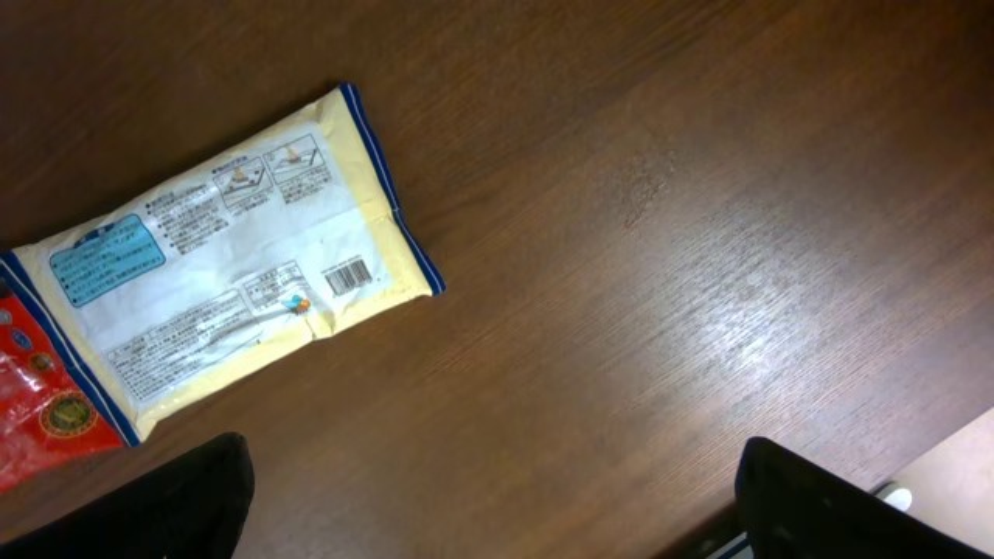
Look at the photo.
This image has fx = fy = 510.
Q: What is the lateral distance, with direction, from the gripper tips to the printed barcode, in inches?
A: Left by 3.5 inches
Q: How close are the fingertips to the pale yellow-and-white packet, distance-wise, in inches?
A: 10.4 inches
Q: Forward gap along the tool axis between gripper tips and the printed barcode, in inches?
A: 8.1 inches
